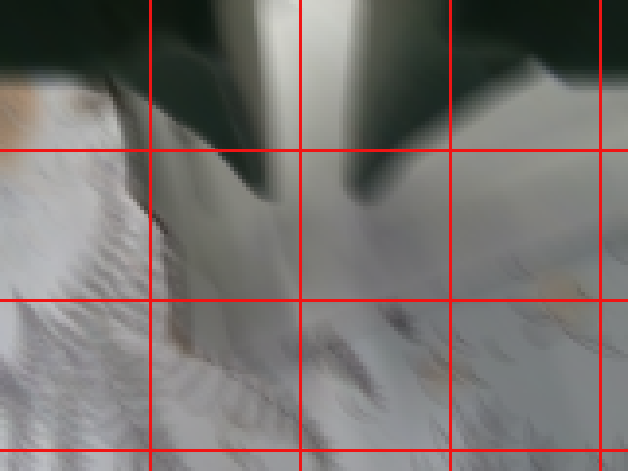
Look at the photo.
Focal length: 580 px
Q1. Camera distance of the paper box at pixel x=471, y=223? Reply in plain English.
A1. Depth: 143 mm.

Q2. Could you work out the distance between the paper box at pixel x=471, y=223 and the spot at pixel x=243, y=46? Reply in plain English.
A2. Roughly 79 mm in a straight line.

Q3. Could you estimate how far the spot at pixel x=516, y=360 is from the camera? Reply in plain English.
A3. Roughly 132 mm.

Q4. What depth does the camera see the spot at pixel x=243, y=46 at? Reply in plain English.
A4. It's roughly 85 mm from the lens.

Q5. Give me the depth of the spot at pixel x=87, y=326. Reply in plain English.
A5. Roughly 172 mm from the viewpoint.

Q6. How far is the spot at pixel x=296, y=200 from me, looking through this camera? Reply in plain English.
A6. 161 mm.

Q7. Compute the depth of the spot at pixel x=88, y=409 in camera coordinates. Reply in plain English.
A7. Around 164 mm.

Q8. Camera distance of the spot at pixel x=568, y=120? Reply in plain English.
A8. I'd estimate 142 mm.

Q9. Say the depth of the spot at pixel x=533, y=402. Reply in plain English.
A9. Estimated at 128 mm.

